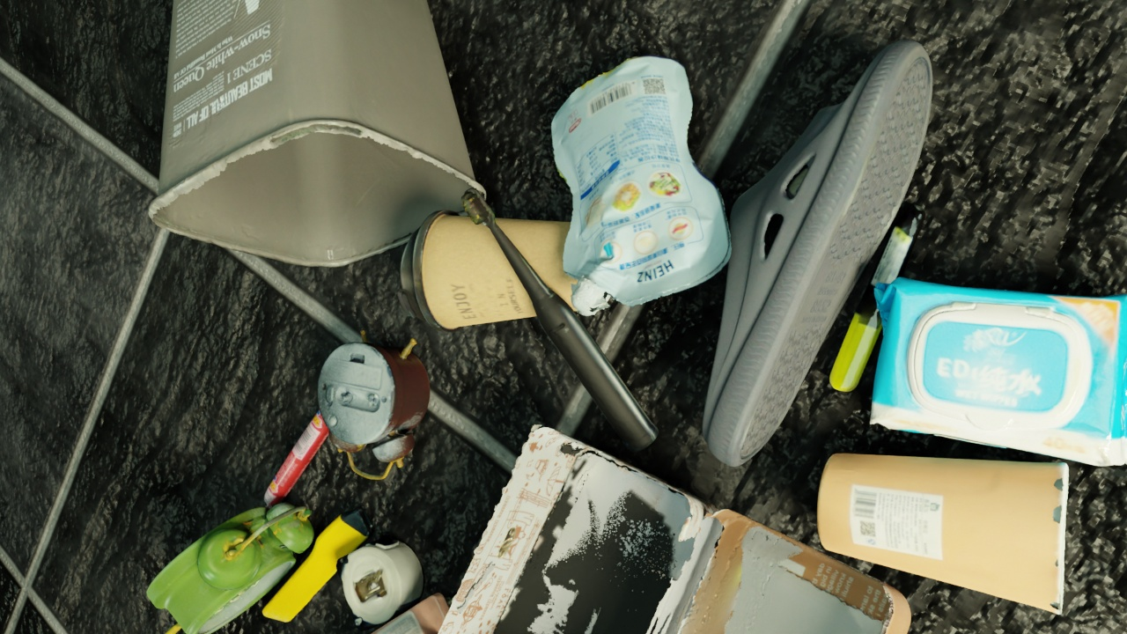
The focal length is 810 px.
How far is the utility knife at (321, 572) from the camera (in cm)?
71.3
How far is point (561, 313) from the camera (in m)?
0.531
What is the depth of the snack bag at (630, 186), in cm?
53.1
